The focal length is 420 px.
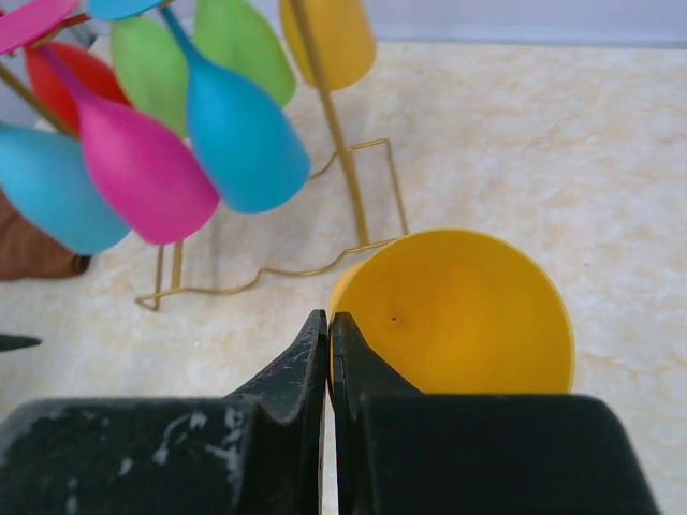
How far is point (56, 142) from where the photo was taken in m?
0.324

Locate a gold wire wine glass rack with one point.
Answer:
(350,177)

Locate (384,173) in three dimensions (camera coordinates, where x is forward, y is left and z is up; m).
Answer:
(0.566, -0.056, 0.118)

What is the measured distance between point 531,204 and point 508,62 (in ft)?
0.802

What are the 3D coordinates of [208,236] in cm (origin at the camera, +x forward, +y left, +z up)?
(58.0, 18.6, 3.4)

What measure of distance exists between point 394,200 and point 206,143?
0.981ft

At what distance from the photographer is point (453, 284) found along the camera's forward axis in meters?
0.177

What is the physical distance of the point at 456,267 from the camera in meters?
0.172

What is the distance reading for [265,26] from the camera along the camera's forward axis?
370 mm

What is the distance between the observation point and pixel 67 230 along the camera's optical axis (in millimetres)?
342

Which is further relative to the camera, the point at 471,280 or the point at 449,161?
the point at 449,161

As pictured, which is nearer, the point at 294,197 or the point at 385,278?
the point at 385,278

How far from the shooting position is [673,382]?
396 millimetres

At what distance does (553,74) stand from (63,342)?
0.763 metres

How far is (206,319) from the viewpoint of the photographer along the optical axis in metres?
0.527

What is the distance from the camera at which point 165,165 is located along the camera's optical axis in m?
0.312

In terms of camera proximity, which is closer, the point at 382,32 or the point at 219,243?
the point at 219,243

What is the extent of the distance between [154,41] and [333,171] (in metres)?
0.279
